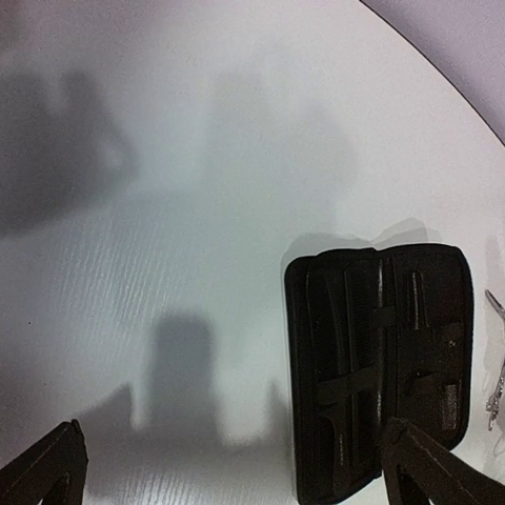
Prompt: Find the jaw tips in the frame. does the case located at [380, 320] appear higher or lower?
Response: Higher.

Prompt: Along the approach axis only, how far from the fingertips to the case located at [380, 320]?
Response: 18.3 centimetres.

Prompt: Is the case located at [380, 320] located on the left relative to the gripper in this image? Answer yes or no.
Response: No.

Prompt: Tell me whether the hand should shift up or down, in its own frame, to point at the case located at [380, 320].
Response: Down.

